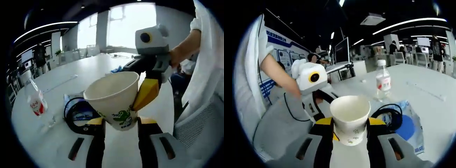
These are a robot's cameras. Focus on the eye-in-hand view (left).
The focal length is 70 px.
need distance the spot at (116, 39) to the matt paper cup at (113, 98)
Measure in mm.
2778
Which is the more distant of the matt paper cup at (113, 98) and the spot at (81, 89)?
spot at (81, 89)
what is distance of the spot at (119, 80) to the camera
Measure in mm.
123
